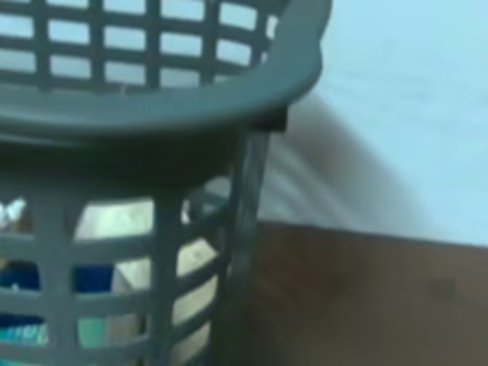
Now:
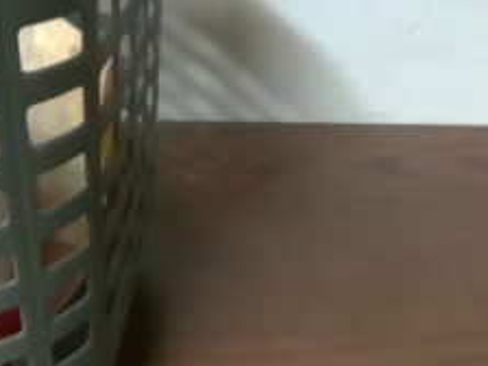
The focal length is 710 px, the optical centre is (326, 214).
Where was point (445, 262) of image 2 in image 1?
out of view
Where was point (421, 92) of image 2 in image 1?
[483, 218]
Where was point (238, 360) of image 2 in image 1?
out of view
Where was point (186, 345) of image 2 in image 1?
out of view
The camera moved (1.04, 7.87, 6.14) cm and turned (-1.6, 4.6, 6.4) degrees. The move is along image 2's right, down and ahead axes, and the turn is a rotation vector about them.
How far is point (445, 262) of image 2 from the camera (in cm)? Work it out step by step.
Match in image 1: out of view, so can't triangulate
Estimated depth ≈ 45.0 cm
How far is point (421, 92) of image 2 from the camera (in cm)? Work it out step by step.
Match in image 1: (483, 218)
Lens distortion: small
Corrected for the turn = (483, 218) rotated by (1.6, -4.6, -6.4) degrees = (423, 184)
Shift in y = 184 − 92 = 92 px
Pixels from centre = 184 − 214 = -30 px
Depth = (focal length × move down − pixels from centre × move ahead) ÷ shift = (710 × 7.87 − (-30) × 6.14) ÷ 92 = (5587.7 − (-184.2)) ÷ 92 = 5771.9 ÷ 92 = 62.7 cm
